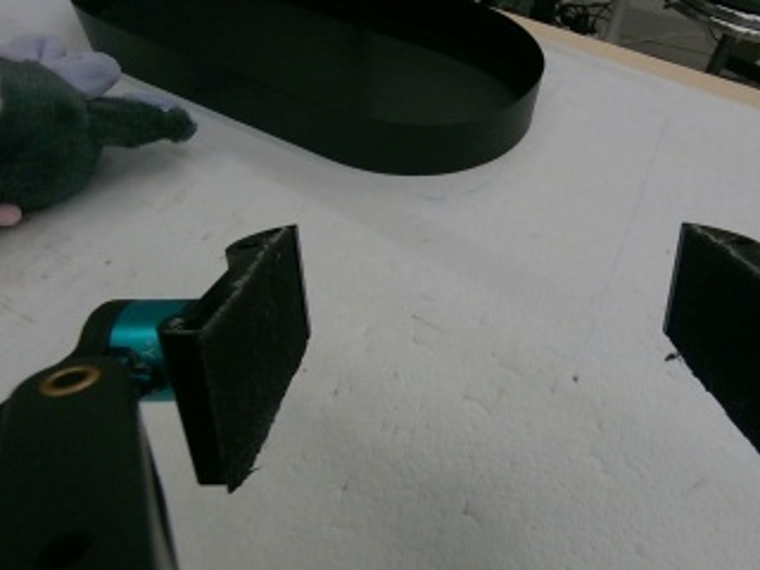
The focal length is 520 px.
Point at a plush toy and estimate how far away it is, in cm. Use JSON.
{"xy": [32, 119], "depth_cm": 19.4}
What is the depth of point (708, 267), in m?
0.098
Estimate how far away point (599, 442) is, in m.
0.175
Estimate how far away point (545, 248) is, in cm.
23.4
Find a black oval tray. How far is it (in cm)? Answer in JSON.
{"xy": [388, 81], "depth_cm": 31.4}
